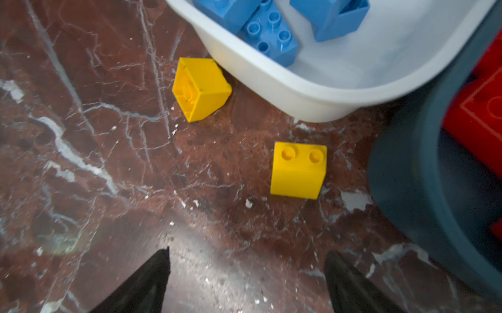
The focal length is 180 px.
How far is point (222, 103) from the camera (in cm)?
14.4
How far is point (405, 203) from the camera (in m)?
0.085
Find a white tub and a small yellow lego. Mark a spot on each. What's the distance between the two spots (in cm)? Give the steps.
White tub: at (351, 72), depth ~ 13.4 cm
Small yellow lego: at (201, 87), depth ~ 12.3 cm
Offset in the image plane ~ 11.2 cm
Depth offset = 13.4 - 12.3 = 1.1 cm
Total distance = sqrt(offset in the image plane**2 + depth offset**2) = sqrt(11.2**2 + 1.1**2) = 11.3 cm
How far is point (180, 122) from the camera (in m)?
0.153
